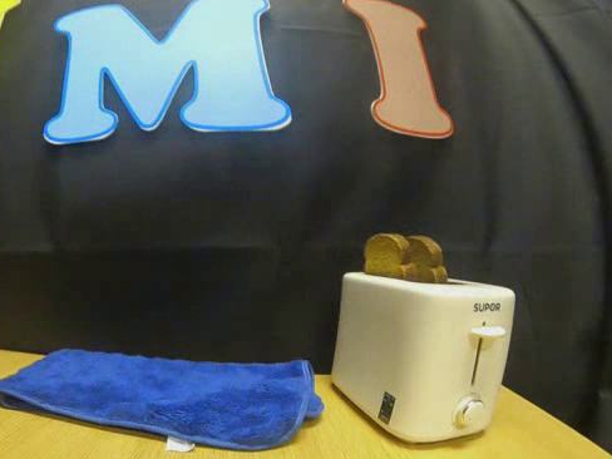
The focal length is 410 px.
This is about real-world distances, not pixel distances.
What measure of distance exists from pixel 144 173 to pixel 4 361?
1.223ft

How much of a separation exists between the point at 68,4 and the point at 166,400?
0.73 meters

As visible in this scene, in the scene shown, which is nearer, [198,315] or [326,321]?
[198,315]

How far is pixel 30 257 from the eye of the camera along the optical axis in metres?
0.47

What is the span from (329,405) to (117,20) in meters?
0.71

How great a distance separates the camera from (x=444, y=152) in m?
0.66

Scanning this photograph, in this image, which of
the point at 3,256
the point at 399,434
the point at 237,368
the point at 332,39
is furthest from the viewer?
the point at 332,39

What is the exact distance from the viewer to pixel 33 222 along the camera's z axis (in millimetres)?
479

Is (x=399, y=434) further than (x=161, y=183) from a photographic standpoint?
No

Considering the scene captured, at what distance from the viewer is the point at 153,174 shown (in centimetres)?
52.5

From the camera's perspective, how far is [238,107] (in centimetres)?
56.3

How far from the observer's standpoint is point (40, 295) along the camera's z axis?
47.5cm

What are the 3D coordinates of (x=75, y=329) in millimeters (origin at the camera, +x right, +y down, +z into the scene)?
(-324, 160, 484)

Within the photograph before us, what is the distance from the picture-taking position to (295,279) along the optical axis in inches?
22.21

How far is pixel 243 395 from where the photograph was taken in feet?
1.12

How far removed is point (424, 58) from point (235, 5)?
1.133 ft

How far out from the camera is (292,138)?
58.2cm

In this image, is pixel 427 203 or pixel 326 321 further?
pixel 427 203

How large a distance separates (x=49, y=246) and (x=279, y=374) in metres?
0.38

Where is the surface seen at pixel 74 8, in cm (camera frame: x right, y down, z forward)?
(-33.0, -46.8, 52.7)

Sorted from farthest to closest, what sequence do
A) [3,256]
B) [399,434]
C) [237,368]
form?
[3,256]
[237,368]
[399,434]

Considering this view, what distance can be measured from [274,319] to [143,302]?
0.612 ft

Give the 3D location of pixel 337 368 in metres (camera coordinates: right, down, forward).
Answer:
(0.050, 0.193, 0.491)
